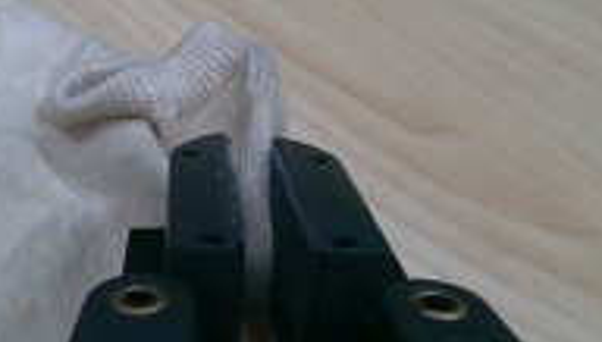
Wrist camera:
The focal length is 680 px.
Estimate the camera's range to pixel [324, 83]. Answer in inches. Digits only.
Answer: 9.0
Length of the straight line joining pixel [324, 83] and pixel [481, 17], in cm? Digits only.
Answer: 8.0
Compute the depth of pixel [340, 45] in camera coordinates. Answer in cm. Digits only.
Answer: 24.1
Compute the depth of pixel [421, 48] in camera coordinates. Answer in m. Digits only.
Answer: 0.251
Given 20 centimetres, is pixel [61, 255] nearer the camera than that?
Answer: yes
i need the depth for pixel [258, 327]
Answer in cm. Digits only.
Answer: 9.4
